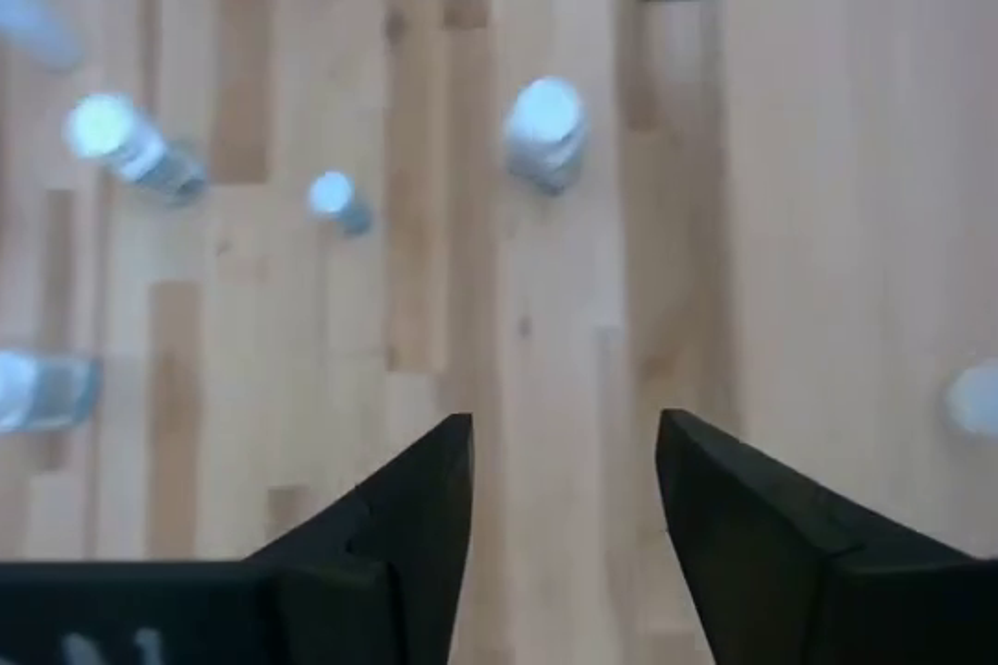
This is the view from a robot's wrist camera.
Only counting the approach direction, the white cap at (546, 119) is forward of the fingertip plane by 11 inches.
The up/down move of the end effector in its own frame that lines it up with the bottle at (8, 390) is 4 inches down.
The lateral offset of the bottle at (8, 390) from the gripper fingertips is 13 inches left.
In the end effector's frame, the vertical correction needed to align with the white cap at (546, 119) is 2 inches up.
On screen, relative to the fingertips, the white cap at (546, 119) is higher.
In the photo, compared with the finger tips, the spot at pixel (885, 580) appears lower.
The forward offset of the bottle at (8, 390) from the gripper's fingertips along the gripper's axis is 9 inches.
